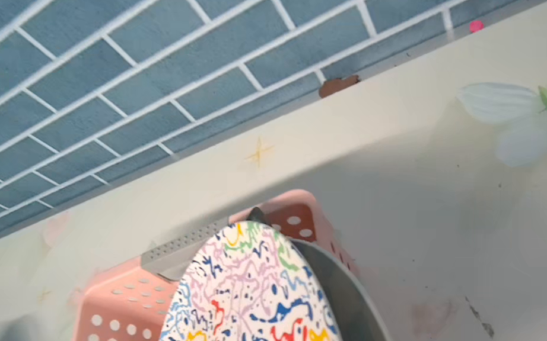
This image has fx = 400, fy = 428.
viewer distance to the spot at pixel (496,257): 0.244m
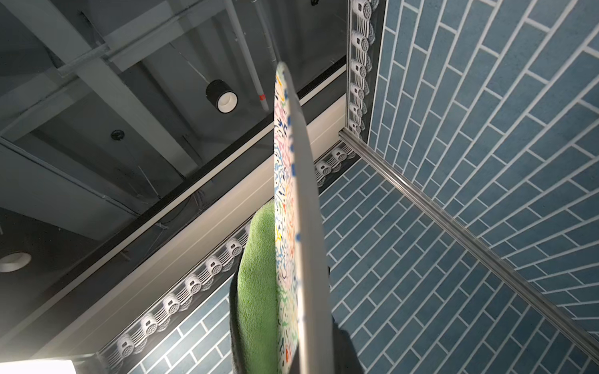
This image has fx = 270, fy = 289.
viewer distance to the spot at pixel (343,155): 0.936m
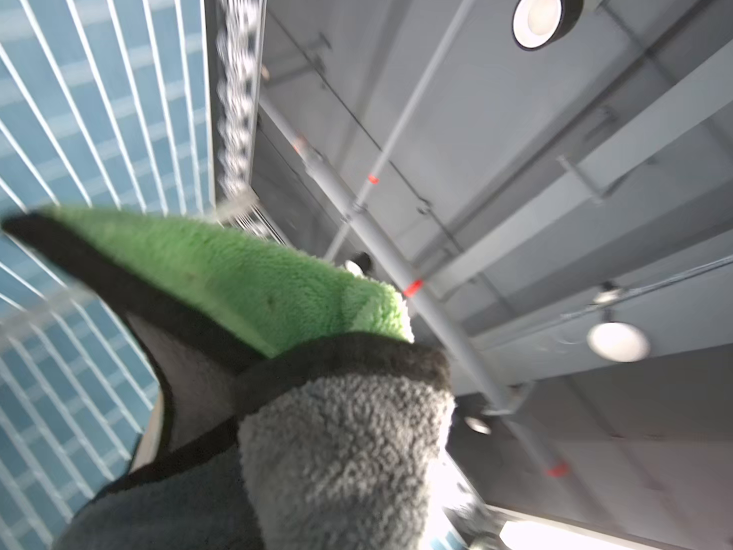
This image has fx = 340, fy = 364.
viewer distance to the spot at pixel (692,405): 2.148m
